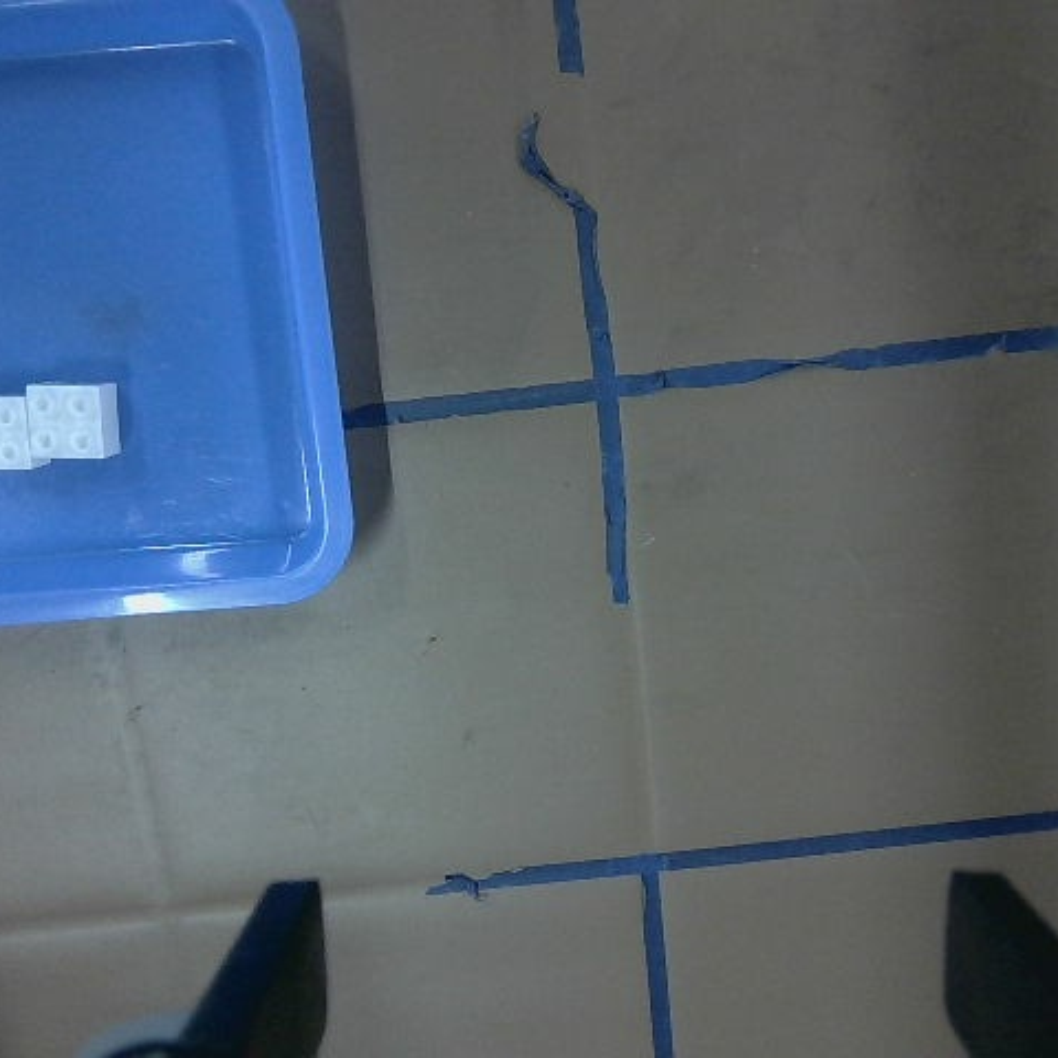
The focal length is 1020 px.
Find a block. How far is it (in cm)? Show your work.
Location: (71, 417)
Edge pixels: (72, 386), (72, 457)
Apparent size = 457 - 386 = 71 px
Real size ≈ 3.1 cm
Depth = focal length × real size / apparent size = 1020 × 3.1 / 71 = 44.5 cm
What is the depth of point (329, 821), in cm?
50.7
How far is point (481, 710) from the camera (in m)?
0.50
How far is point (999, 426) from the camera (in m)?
0.47
